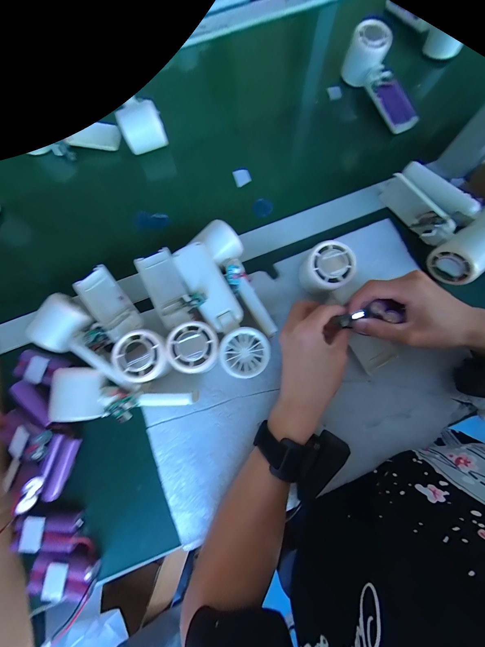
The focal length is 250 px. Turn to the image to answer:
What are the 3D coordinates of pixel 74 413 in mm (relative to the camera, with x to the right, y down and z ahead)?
(-184, 98, 270)

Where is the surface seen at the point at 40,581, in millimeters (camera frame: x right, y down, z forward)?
(-215, 274, 262)

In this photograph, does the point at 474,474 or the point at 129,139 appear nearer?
the point at 474,474

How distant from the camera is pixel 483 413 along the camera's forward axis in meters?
0.30

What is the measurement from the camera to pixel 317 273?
28.3 centimetres

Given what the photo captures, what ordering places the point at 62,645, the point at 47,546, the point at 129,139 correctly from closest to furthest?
the point at 47,546 < the point at 129,139 < the point at 62,645

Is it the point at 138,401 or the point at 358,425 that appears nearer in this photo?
the point at 138,401

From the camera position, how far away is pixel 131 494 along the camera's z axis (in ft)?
0.98

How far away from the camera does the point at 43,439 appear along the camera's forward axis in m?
0.28

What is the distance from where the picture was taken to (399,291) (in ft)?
0.80

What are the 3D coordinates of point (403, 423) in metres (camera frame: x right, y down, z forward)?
(0.190, 0.117, 0.290)

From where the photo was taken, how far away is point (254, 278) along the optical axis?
0.34m

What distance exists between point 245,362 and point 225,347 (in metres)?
0.03

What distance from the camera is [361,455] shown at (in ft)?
0.95

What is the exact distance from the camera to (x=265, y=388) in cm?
30.9

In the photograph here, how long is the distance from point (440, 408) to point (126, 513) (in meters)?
0.40

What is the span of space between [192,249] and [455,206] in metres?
0.35

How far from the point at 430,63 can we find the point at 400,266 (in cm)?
42.5

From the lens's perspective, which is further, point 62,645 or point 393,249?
point 62,645

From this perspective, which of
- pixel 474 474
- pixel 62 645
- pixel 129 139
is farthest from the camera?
pixel 62 645

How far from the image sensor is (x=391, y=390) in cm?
30.2

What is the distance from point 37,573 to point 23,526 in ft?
0.16

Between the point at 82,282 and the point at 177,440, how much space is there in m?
0.23
